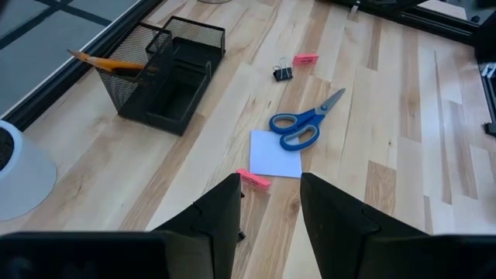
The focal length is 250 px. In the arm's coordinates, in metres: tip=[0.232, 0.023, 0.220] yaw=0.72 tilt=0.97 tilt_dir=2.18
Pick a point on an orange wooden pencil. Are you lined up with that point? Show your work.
Orange wooden pencil: at (105, 63)
Spot straight below the gripper: (228, 268)
Offset right in the picture ≈ -0.171 m
Offset up in the picture ≈ 0.207 m
Picture right, in the arm's axes = (cos(yaw), sin(yaw)) = (cos(0.72), sin(0.72)) = (0.752, 0.659)
Picture up, in the arm's axes = (-sin(yaw), cos(yaw)) = (-0.659, 0.752)
Move = offset right · picture right + offset up · picture up = -0.171 · (0.752, 0.659) + 0.207 · (-0.659, 0.752) = (-0.265, 0.043) m
Goal = tip + move = (0.232, 0.023) + (-0.265, 0.043) = (-0.033, 0.066) m
Distance to move = √((-0.265)² + 0.043²) = 0.268 m
Lined up (within 0.02 m)? 0.268 ≥ 0.02, so no
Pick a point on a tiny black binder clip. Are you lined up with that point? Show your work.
Tiny black binder clip: at (283, 73)
Spot straight below the gripper: (228, 268)
Offset right in the picture ≈ 0.083 m
Offset up in the picture ≈ 0.326 m
Picture right, in the arm's axes = (cos(yaw), sin(yaw)) = (cos(0.72), sin(0.72)) = (0.752, 0.659)
Picture up, in the arm's axes = (-sin(yaw), cos(yaw)) = (-0.659, 0.752)
Move = offset right · picture right + offset up · picture up = 0.083 · (0.752, 0.659) + 0.326 · (-0.659, 0.752) = (-0.152, 0.300) m
Goal = tip + move = (0.232, 0.023) + (-0.152, 0.300) = (0.080, 0.323) m
Distance to move = √((-0.152)² + 0.300²) = 0.336 m
Lined up (within 0.02 m)? 0.336 ≥ 0.02, so no
